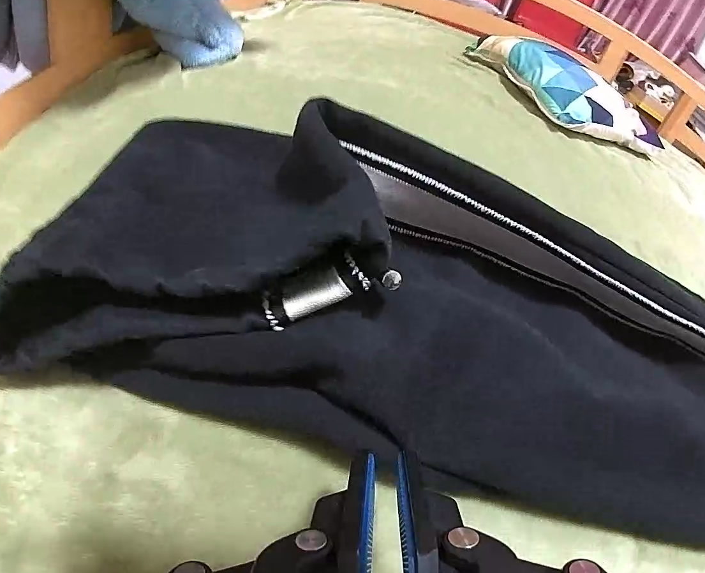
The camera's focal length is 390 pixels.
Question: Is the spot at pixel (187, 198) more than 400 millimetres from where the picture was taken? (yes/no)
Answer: no

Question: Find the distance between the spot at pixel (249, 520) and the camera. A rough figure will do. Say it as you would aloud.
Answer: one hundred twenty-eight millimetres

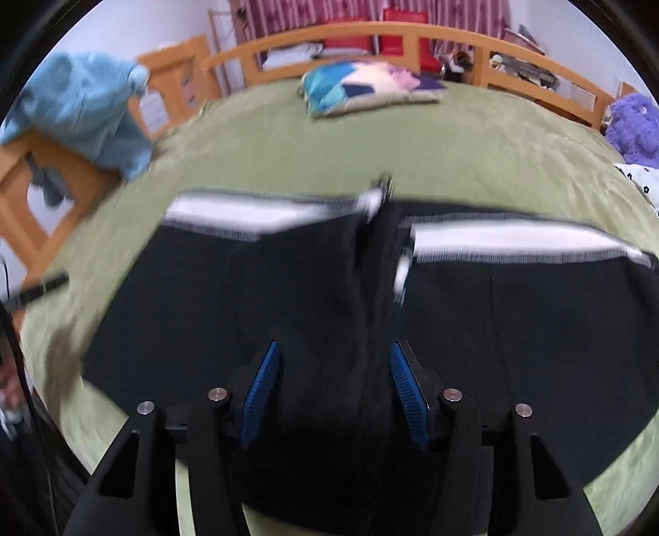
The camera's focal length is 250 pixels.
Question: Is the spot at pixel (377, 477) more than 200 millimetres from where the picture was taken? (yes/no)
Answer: no

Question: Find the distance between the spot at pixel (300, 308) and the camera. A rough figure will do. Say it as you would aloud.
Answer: one hundred sixty-six millimetres

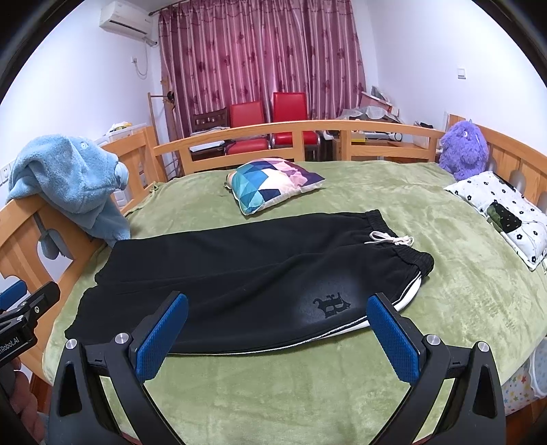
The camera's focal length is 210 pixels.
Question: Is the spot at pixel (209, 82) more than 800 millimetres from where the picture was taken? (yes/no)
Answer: yes

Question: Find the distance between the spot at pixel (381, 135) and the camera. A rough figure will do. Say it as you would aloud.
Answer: one thousand eight hundred twenty-six millimetres

